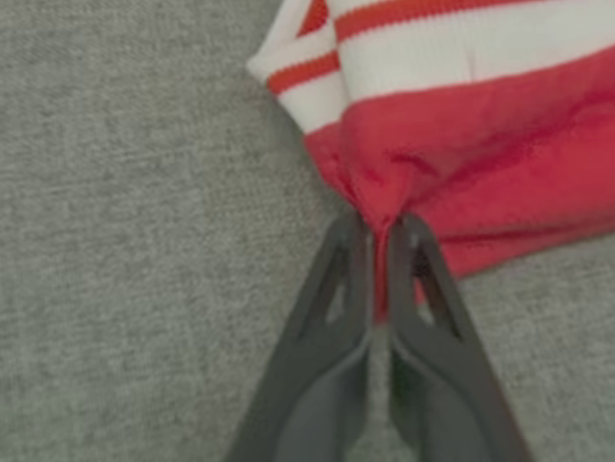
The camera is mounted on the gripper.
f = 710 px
| greater camera distance (the surface at <303, 347>, the surface at <178, 429>) | The surface at <178, 429> |
| the surface at <139, 161> camera depth | 0.12 metres |
| the surface at <544, 254> observed depth | 0.12 metres |
| the surface at <69, 142> compared to the surface at <324, 260>, nearer | The surface at <324, 260> |
| the surface at <69, 159> distance from viewpoint | 0.12 metres |
